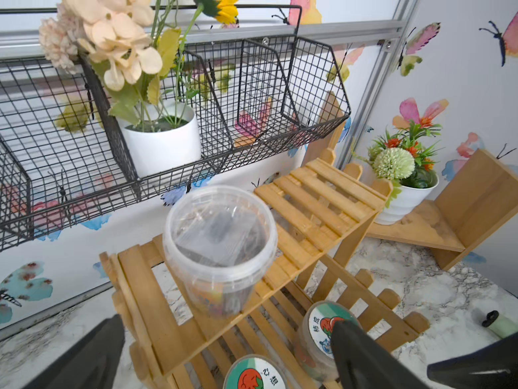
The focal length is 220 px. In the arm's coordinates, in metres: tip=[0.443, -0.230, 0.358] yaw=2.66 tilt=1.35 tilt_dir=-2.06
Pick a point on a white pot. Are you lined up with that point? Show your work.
White pot: at (160, 150)
Spot straight below the gripper: below the image
Offset right in the image ≈ -0.069 m
Offset up in the image ≈ 0.173 m
Image right, in the arm's axes = (cos(yaw), sin(yaw)) = (cos(2.66), sin(2.66)) = (-0.886, 0.463)
Image up, in the arm's axes = (-sin(yaw), cos(yaw)) = (-0.463, -0.886)
Move = offset right * image right + offset up * image up = -0.069 * (-0.886, 0.463) + 0.173 * (-0.463, -0.886) = (-0.019, -0.185) m
New position = tip + move = (0.443, -0.230) + (-0.019, -0.185) = (0.424, -0.415) m
Length of the move = sqrt((-0.019)^2 + (-0.185)^2) = 0.186 m
Lined up (within 0.02 m)? 0.186 >= 0.02, so no
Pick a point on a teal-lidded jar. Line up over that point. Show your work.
Teal-lidded jar: at (312, 344)
Spot straight below the gripper: below the image
Offset right in the image ≈ 0.128 m
Offset up in the image ≈ 0.081 m
Image right, in the arm's axes = (cos(yaw), sin(yaw)) = (cos(2.66), sin(2.66)) = (-0.886, 0.463)
Image up, in the arm's axes = (-sin(yaw), cos(yaw)) = (-0.463, -0.886)
Move = offset right * image right + offset up * image up = 0.128 * (-0.886, 0.463) + 0.081 * (-0.463, -0.886) = (-0.151, -0.013) m
New position = tip + move = (0.443, -0.230) + (-0.151, -0.013) = (0.292, -0.243) m
Length of the move = sqrt((-0.151)^2 + (-0.013)^2) = 0.152 m
Lined up before moving (within 0.02 m)? 0.152 >= 0.02, so no
